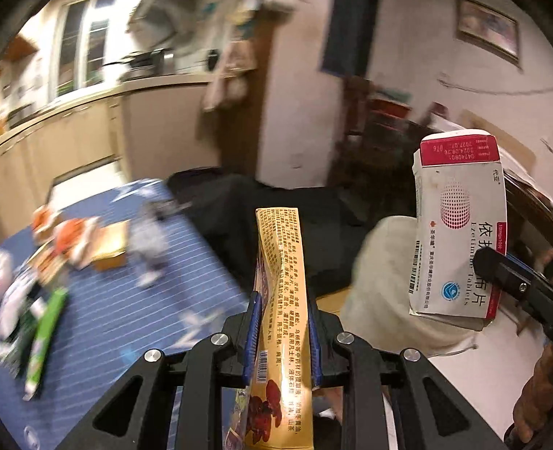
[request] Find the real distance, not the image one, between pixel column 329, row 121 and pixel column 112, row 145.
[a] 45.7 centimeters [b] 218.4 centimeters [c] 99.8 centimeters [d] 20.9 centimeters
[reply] [b]
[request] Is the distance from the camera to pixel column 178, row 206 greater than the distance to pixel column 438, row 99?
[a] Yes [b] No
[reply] [b]
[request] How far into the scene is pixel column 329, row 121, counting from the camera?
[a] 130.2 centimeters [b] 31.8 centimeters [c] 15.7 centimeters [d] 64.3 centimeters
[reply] [a]
